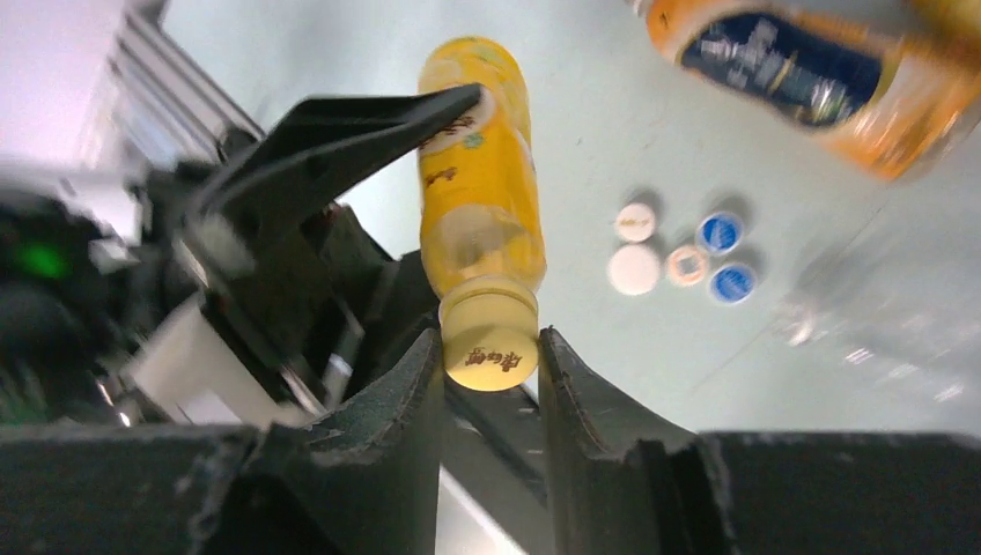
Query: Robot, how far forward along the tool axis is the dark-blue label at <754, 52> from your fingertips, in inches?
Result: Approximately 8.1 in
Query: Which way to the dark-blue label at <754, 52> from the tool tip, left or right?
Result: Right
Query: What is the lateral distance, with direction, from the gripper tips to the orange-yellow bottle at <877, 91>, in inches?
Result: Right 8.3 in
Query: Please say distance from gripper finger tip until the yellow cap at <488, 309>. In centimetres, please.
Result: Approximately 1.4 cm
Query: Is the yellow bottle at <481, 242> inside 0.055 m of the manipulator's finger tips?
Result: Yep
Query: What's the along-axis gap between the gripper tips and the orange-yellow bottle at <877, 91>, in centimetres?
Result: Approximately 16.9 cm
